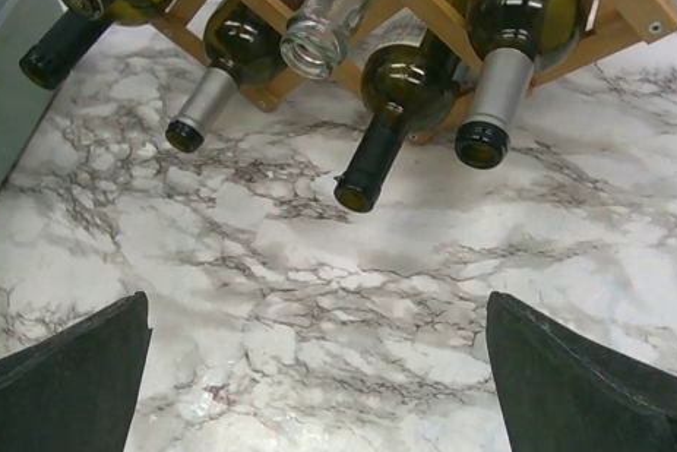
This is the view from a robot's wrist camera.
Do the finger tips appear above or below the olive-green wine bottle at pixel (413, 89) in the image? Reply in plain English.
The finger tips appear below the olive-green wine bottle at pixel (413, 89) in the image.
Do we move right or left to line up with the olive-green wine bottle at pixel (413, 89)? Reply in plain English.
Aligning the TCP with the olive-green wine bottle at pixel (413, 89) requires a shift to the right.
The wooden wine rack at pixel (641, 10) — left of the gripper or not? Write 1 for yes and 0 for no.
0
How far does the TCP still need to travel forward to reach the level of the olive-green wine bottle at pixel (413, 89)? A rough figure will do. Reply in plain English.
To be level with the olive-green wine bottle at pixel (413, 89), the gripper must still advance 26 cm.
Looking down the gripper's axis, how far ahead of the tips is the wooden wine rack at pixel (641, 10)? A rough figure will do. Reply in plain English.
Counting only the direction the gripper points, the wooden wine rack at pixel (641, 10) is ahead of the jaw tips by 22 cm.
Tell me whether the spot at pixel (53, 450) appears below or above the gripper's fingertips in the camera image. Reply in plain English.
The spot at pixel (53, 450) appears below the gripper's fingertips in the camera image.
